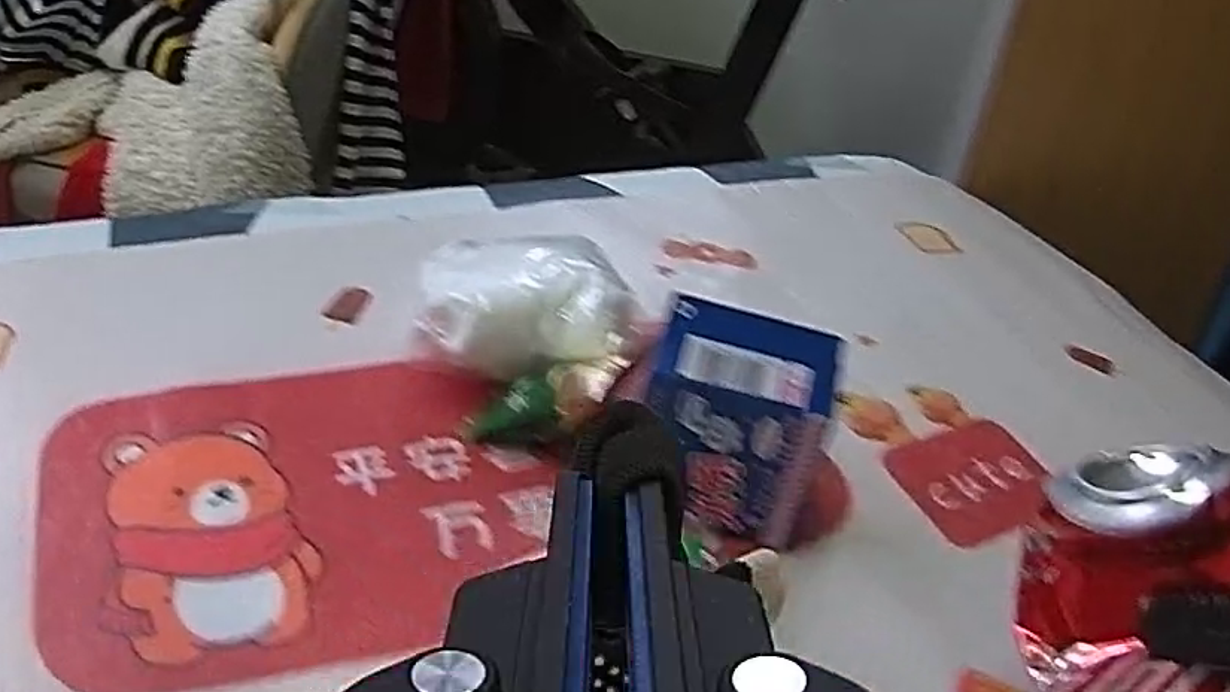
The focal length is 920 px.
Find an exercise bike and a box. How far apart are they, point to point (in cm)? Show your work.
Exercise bike: pixel (552, 93), depth ≈ 116.2 cm
Box: pixel (743, 389), depth ≈ 36.2 cm
Offset across the image ≈ 29.1 cm
Depth offset = 116.2 − 36.2 = 80.0 cm
Distance = √(offset across the image² + depth offset²) = √(29.1² + 80.0²) = 85.1 cm
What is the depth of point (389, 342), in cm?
49.3
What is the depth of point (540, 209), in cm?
64.3
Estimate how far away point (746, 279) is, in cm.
59.6
